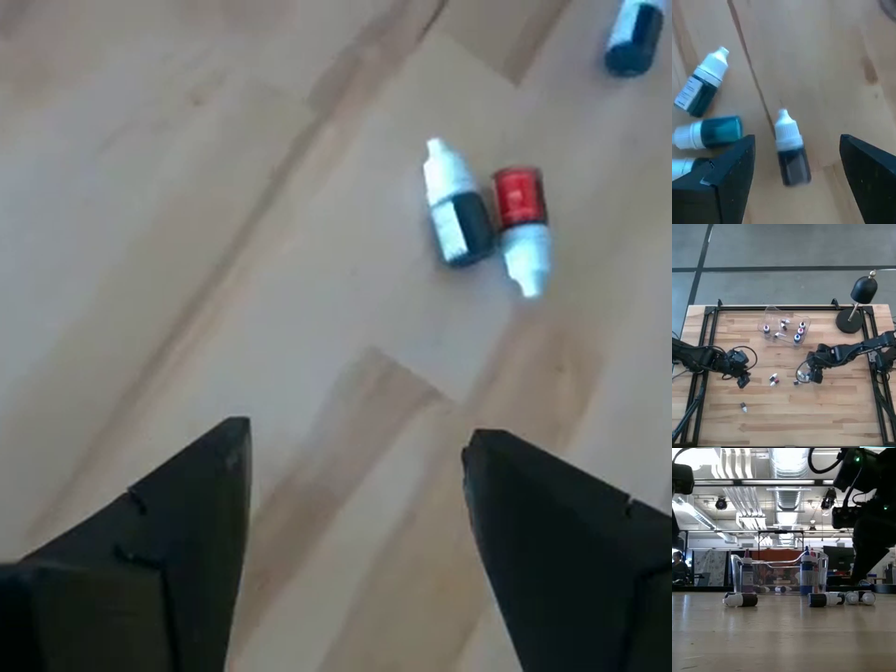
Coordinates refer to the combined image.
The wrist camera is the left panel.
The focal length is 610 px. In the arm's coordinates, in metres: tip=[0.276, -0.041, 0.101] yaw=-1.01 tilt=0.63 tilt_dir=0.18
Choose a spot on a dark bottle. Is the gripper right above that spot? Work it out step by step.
Dark bottle: at (458, 206)
Going straight down, the gripper lands at: (255, 468)
Error right in the image ~ 0.071 m
Error up in the image ~ 0.097 m
Image right, in the arm's axes = (cos(yaw), sin(yaw)) = (cos(-1.01), sin(-1.01)) = (0.532, -0.847)
Image up, in the arm's axes = (-sin(yaw), cos(yaw)) = (0.847, 0.532)
Move = error right * image right + error up * image up = 0.071 * (0.532, -0.847) + 0.097 * (0.847, 0.532) = (0.120, -0.009) m
Target = tip + move = (0.276, -0.041) + (0.120, -0.009) = (0.396, -0.050) m
Distance to move = sqrt(0.120**2 + (-0.009)**2) = 0.120 m
Lined up (within 0.02 m)? 0.120 >= 0.02, so no
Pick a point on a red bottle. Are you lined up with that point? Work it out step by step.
Red bottle: at (517, 223)
Going straight down, the gripper lands at: (255, 468)
Error right in the image ~ 0.096 m
Error up in the image ~ 0.092 m
Image right, in the arm's axes = (cos(yaw), sin(yaw)) = (cos(-1.01), sin(-1.01)) = (0.532, -0.847)
Image up, in the arm's axes = (-sin(yaw), cos(yaw)) = (0.847, 0.532)
Move = error right * image right + error up * image up = 0.096 * (0.532, -0.847) + 0.092 * (0.847, 0.532) = (0.129, -0.032) m
Target = tip + move = (0.276, -0.041) + (0.129, -0.032) = (0.405, -0.073) m
Distance to move = sqrt(0.129**2 + (-0.032)**2) = 0.133 m
Lined up (within 0.02 m)? 0.133 >= 0.02, so no
